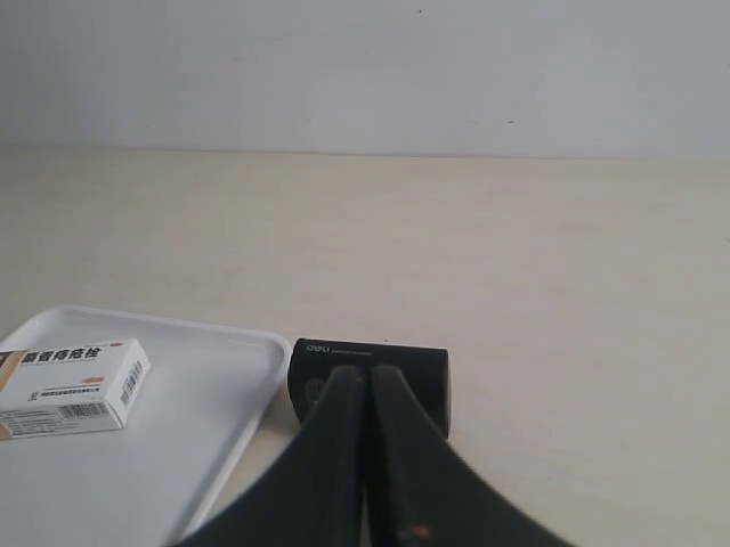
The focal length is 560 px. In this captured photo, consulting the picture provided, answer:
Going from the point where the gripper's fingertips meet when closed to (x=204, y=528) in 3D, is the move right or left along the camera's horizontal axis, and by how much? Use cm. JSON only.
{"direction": "left", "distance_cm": 1.9}

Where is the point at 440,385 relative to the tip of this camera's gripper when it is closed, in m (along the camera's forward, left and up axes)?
(0.194, -0.041, -0.041)

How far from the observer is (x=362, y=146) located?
68.7 cm

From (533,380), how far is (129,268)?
40.2 centimetres

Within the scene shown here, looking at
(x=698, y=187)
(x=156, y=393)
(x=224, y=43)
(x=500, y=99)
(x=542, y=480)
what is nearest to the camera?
(x=542, y=480)

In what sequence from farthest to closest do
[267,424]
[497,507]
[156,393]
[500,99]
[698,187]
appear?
[500,99] > [698,187] > [156,393] > [267,424] > [497,507]

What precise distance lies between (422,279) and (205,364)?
0.627ft

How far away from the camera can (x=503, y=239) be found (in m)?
0.52

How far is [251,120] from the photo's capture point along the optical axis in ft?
2.34

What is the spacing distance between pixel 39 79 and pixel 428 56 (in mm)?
550

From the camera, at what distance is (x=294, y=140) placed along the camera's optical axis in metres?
0.71

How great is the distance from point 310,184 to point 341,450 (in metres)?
0.59

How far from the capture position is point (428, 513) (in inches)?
2.63

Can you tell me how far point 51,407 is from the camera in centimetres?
38.7

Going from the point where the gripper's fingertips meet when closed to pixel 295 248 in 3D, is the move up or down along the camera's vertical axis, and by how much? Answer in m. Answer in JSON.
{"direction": "up", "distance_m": 0.036}

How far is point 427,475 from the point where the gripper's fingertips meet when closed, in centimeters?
4.5

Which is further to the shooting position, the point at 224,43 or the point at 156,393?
the point at 224,43

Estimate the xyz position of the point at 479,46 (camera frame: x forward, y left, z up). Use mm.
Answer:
(561, -115, 203)

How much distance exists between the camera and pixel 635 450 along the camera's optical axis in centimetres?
33.2

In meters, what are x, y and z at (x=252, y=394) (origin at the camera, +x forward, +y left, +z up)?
(0.409, 0.081, -0.105)

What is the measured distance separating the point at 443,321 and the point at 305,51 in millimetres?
355

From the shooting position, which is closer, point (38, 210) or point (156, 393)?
point (156, 393)

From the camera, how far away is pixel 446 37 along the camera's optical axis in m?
0.56

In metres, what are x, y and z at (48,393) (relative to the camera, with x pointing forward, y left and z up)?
(0.393, 0.218, -0.099)

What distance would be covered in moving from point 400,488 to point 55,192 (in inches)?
31.00

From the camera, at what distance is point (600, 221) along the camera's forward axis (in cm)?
51.7

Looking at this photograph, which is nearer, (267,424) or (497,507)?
(497,507)
